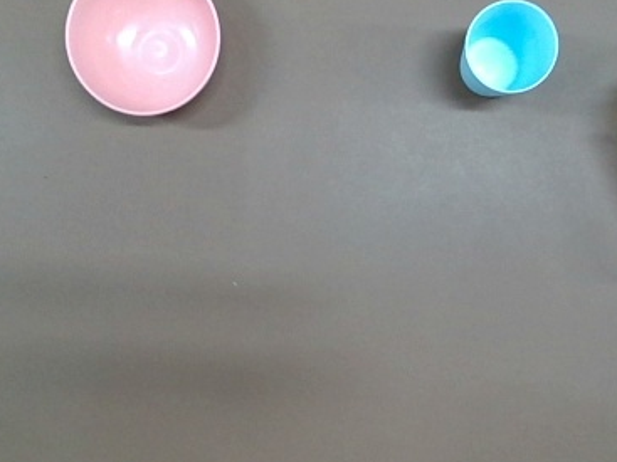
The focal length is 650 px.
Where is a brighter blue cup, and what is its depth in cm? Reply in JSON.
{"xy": [511, 39], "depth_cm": 58.8}
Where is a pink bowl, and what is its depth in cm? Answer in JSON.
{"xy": [142, 26], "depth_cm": 58.8}
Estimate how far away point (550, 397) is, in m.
0.632
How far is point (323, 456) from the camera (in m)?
0.637
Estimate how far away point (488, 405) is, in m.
0.633
